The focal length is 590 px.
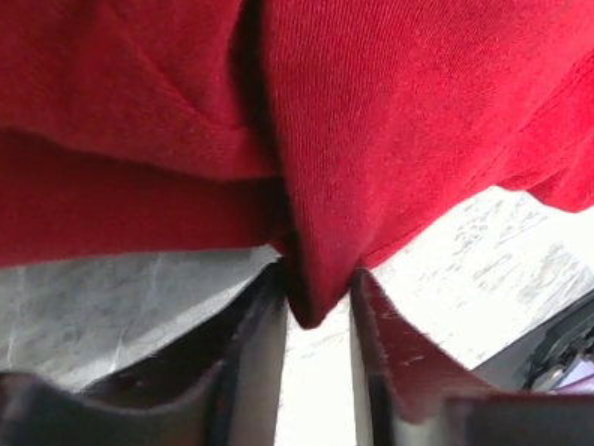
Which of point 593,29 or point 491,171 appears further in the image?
point 491,171

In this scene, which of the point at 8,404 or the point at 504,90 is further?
the point at 504,90

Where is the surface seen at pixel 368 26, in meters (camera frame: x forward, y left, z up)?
(0.091, -0.011, 0.031)

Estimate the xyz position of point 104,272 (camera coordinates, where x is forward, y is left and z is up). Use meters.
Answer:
(0.125, 0.040, -0.010)

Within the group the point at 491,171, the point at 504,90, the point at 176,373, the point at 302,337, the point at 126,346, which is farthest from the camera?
the point at 302,337

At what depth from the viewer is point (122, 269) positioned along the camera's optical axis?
0.127 metres

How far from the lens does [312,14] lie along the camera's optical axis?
0.086 metres

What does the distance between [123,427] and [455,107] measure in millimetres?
88

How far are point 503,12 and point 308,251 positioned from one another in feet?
0.194

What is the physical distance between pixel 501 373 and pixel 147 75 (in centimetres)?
36.8

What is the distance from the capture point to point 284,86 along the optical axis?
92 millimetres

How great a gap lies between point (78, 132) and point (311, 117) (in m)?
0.036

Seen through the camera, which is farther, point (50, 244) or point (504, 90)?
point (504, 90)

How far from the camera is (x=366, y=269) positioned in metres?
0.136

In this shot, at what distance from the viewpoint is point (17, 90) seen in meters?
0.073

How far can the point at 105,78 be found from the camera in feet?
0.249

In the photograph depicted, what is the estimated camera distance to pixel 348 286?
0.137 metres

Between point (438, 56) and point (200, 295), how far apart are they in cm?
8.1

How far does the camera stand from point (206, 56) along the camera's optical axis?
8.2cm

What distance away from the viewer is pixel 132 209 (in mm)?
100

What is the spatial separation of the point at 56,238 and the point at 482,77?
8.3 cm

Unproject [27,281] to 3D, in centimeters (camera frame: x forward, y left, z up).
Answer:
(11.5, 5.1, -1.1)

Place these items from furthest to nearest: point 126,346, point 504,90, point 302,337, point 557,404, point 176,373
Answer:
point 302,337
point 126,346
point 504,90
point 176,373
point 557,404
